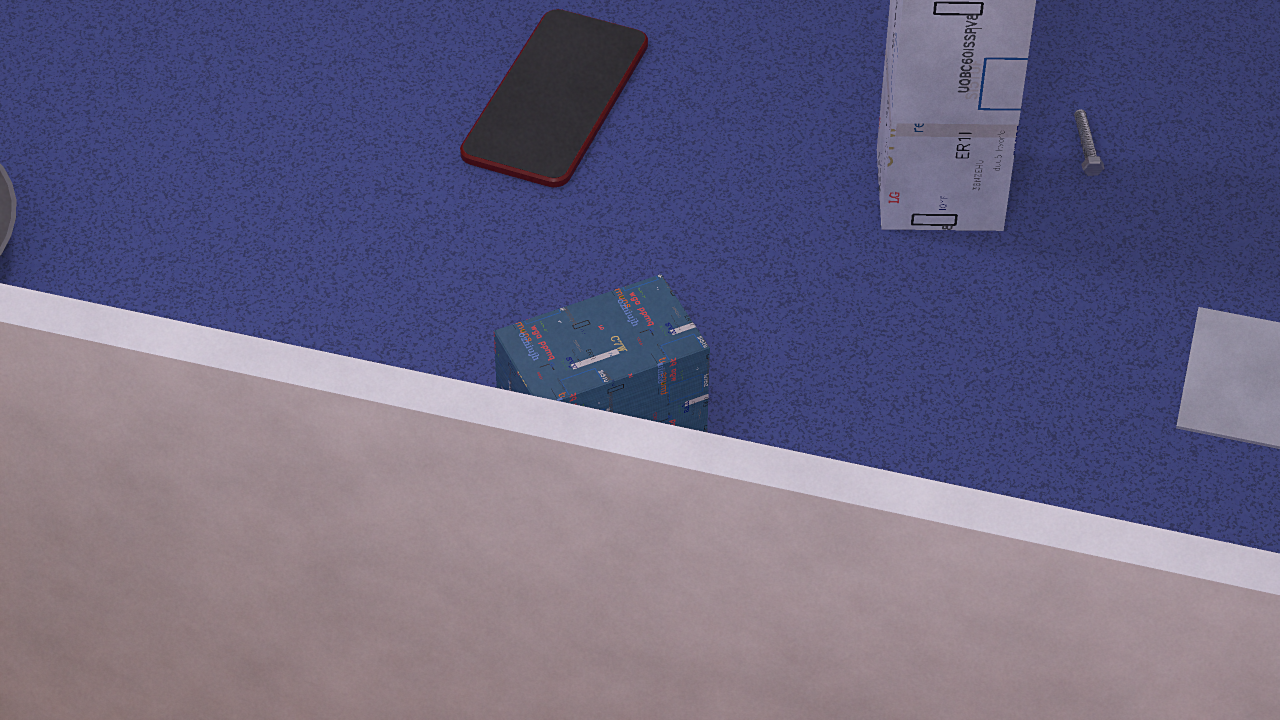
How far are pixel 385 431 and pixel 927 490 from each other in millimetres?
221

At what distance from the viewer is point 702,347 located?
145.7 cm

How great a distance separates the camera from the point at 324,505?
117.6 cm

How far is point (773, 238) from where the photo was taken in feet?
5.72

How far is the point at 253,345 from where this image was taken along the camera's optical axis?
1.14 m

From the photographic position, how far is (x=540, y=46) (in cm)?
185.0

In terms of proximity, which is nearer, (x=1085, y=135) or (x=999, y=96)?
(x=999, y=96)

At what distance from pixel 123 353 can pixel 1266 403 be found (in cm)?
77.6

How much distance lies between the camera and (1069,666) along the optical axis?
1.12 meters

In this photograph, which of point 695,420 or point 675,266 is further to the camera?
point 675,266

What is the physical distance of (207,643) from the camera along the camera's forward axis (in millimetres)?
1280

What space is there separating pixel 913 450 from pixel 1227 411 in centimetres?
19.0

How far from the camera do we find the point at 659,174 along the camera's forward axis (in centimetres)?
178.0

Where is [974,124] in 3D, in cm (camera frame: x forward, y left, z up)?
(167.9, -20.2, 14.2)

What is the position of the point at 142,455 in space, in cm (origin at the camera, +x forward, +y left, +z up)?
(118.6, 21.2, -4.1)

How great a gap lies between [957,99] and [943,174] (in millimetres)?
63

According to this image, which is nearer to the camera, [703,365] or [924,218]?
[703,365]

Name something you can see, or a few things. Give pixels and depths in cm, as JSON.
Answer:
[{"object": "bolt", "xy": [1087, 145], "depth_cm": 178.5}]
